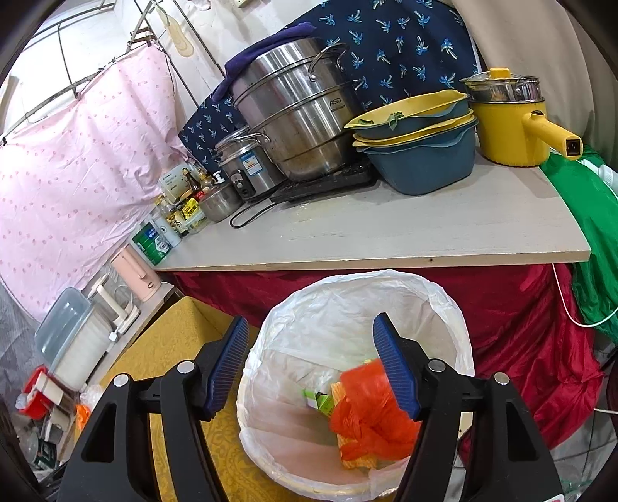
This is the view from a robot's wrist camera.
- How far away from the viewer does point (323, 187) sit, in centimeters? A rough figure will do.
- That's 51 cm.
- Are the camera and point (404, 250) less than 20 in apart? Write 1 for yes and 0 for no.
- 1
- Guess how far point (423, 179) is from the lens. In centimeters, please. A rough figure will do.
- I'd say 33 cm.
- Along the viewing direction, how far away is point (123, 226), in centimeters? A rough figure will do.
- Roughly 92 cm.
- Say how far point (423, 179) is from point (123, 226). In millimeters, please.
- Somewhere around 1258 mm.
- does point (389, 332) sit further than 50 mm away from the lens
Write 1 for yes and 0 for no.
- 1
